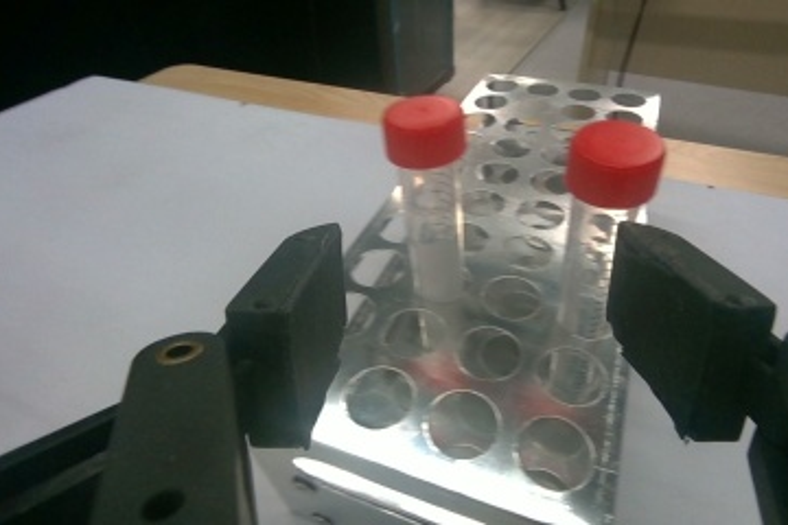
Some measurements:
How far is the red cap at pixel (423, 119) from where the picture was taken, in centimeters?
11.6cm, roughly.
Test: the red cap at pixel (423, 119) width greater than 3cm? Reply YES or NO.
NO
